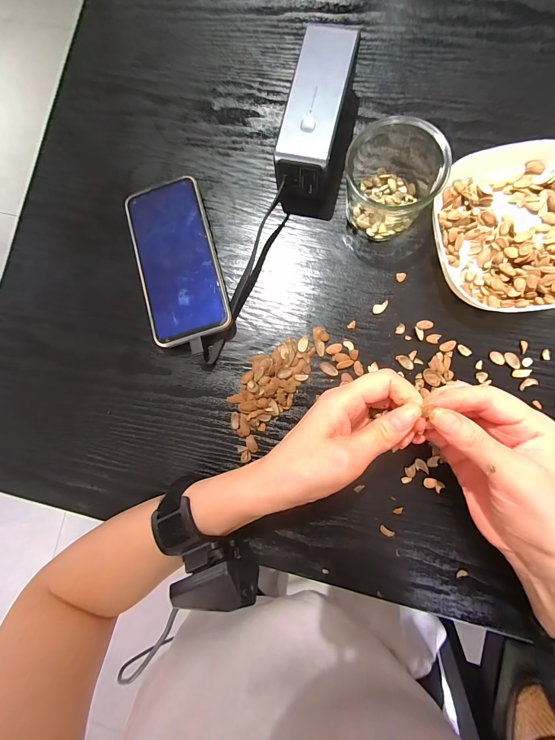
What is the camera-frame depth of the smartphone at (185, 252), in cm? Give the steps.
Edge pixels: (160, 185), (196, 341)
True size parallel to the image plane ≈ 15.4 cm
Size in the image = √((196 − 160)² + (341 − 185)²) = 160 px
Focal length ≈ 310 px
Depth = focal length × true size / size in the image = 310 × 15.4 / 160 = 29.8 cm
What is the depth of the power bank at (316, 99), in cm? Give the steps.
Edge pixels: (334, 25), (294, 187)
True size parallel to the image plane ≈ 15.4 cm
Size in the image = √((334 − 294)² + (187 − 25)²) = 167 px
Depth = focal length × true size / size in the image = 310 × 15.4 / 167 = 28.6 cm
